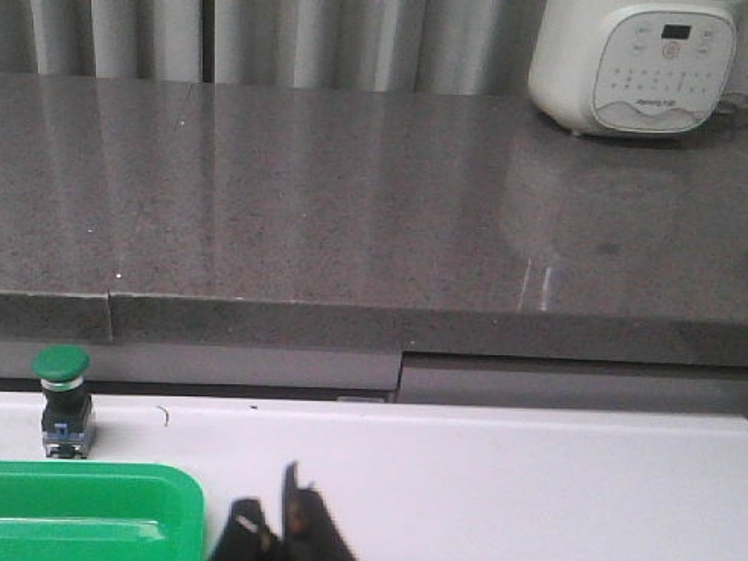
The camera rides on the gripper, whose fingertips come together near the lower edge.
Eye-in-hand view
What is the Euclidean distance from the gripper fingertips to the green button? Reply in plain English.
I'd put it at 0.41m.
